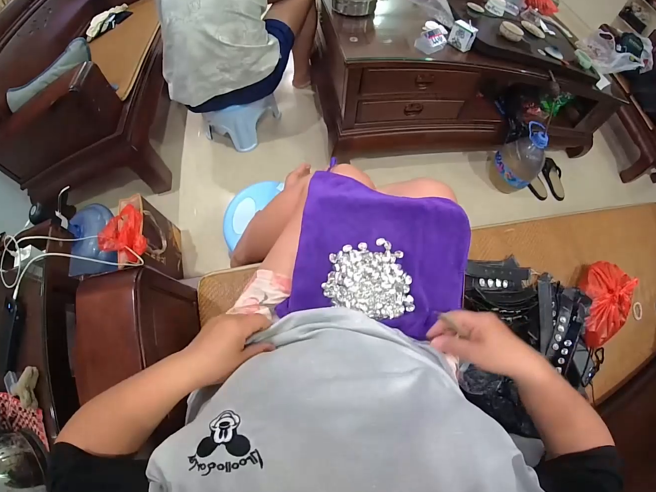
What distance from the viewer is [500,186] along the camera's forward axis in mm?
1163

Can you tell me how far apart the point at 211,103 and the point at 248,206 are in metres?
0.42

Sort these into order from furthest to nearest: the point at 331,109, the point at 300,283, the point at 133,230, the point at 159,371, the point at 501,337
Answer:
the point at 331,109
the point at 133,230
the point at 300,283
the point at 501,337
the point at 159,371

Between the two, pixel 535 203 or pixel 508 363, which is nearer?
pixel 508 363

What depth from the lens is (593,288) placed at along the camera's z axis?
54.2cm

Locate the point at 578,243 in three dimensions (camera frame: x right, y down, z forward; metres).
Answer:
(0.707, -0.018, 0.653)

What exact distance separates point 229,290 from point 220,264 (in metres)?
0.53

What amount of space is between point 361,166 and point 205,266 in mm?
732

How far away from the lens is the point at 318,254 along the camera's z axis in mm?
430

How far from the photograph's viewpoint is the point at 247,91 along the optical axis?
0.92 m

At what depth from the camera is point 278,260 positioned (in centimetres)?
44.9

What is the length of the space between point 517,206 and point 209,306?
121.7 cm

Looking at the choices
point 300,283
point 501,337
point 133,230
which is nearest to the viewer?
point 501,337

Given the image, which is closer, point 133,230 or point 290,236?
point 290,236

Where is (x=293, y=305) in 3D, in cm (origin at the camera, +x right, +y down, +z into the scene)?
(-4.7, 7.9, 40.4)

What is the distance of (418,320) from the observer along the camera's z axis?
426 millimetres

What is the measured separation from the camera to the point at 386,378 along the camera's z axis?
0.960ft

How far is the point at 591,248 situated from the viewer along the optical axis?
2.132 feet

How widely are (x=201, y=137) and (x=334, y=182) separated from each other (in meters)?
1.09

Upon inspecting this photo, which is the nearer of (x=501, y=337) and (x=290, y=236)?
(x=501, y=337)

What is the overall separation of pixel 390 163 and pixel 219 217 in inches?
28.79

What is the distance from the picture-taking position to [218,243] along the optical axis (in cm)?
112.3

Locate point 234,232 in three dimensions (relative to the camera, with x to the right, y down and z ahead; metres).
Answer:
(-0.273, -0.041, 0.864)
